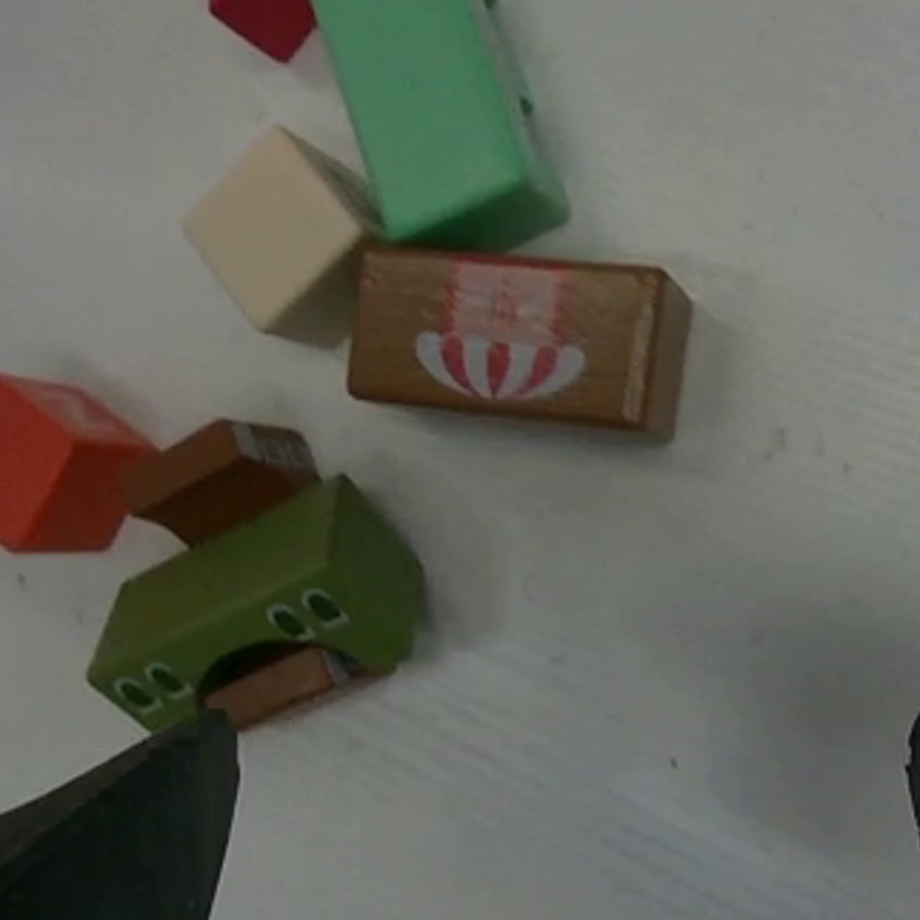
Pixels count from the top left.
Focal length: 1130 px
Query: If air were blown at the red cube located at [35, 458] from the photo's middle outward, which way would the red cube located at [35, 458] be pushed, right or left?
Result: left
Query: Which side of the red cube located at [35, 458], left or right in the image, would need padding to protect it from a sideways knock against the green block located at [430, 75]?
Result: right
